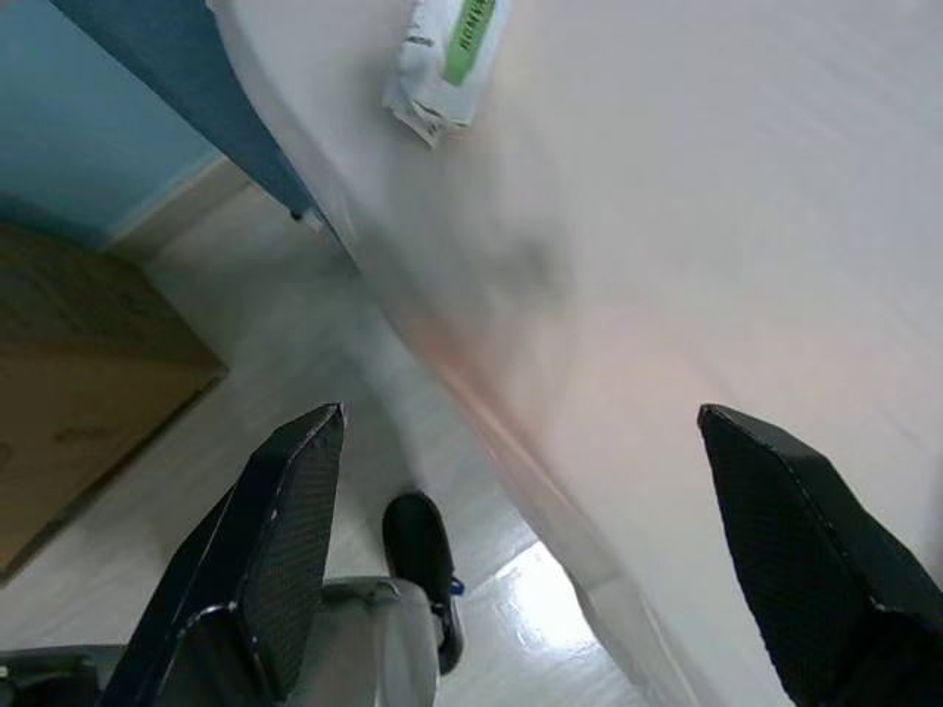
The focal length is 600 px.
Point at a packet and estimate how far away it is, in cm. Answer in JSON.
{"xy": [441, 61], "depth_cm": 29.0}
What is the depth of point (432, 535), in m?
0.67
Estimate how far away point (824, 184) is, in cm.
26.2
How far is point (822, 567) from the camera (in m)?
0.07
